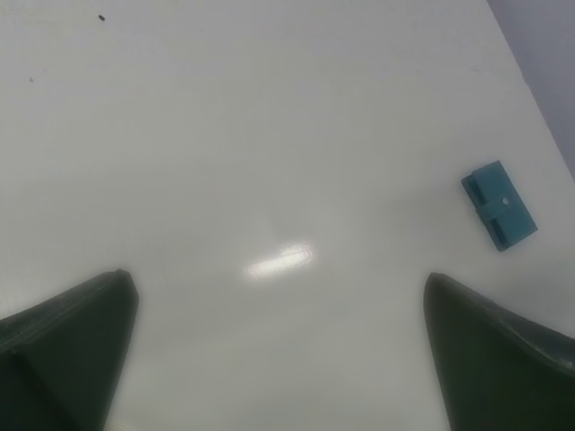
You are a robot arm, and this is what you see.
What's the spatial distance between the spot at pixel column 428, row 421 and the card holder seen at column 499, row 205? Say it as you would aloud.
twenty-eight centimetres

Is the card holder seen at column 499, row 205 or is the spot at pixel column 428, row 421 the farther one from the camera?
the card holder seen at column 499, row 205

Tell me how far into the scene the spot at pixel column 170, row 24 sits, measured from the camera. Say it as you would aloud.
forty-seven centimetres

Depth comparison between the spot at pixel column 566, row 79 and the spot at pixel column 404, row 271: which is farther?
the spot at pixel column 566, row 79

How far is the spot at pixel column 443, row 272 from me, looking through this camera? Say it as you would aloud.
fifty-five centimetres

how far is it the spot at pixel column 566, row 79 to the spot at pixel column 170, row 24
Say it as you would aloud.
sixty-seven centimetres

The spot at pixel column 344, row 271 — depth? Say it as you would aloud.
forty-eight centimetres

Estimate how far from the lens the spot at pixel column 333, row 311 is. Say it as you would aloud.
forty-five centimetres

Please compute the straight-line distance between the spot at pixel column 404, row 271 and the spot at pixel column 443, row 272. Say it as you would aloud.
six centimetres

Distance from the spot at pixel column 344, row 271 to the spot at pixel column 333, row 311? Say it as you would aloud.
four centimetres

